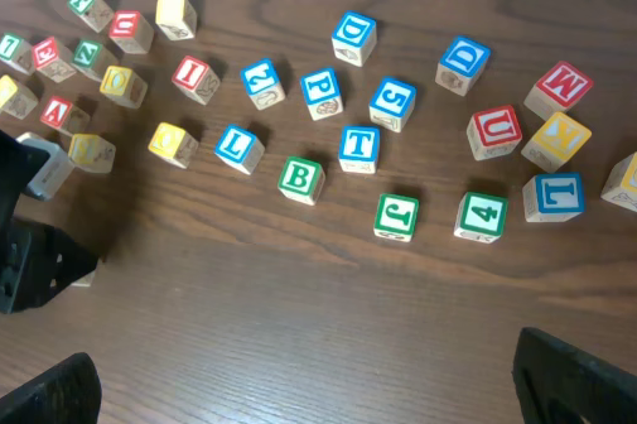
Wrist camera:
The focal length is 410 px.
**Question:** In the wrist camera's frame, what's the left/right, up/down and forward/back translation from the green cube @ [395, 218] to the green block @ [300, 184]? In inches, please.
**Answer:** left: 2.9, up: 1.1, forward: 0.9

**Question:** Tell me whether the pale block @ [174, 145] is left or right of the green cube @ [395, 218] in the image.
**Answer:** left

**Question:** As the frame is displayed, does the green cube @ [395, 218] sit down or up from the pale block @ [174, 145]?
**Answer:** down

